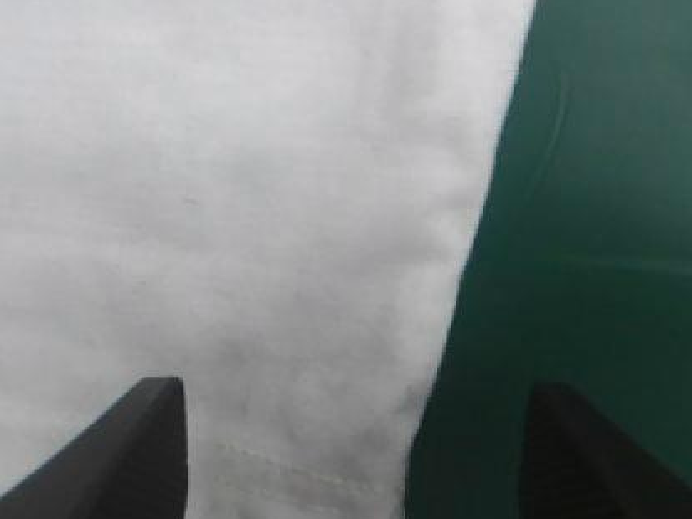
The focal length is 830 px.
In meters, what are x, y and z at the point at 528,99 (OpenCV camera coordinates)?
(0.027, -0.024, 0.122)

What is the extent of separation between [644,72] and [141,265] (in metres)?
0.084

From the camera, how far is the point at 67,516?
0.272 feet

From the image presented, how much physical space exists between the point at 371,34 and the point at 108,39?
0.137 feet

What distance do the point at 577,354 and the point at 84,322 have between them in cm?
8.1

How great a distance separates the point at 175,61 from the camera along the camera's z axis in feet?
0.425

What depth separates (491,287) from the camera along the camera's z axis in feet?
0.427

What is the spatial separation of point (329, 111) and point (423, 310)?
0.112 feet

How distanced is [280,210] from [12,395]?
0.058m

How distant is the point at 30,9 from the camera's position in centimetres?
13.0

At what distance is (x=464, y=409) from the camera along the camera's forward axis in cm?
13.6

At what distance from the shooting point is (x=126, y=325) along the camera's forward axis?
0.140m

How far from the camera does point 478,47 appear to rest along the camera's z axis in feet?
0.395

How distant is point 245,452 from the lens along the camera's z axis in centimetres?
14.0

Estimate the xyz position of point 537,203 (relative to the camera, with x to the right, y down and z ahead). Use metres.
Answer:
(0.029, -0.009, 0.126)

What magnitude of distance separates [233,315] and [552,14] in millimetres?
68

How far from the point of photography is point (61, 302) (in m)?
0.142

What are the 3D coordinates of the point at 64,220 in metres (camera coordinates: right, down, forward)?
(-0.047, -0.007, 0.139)
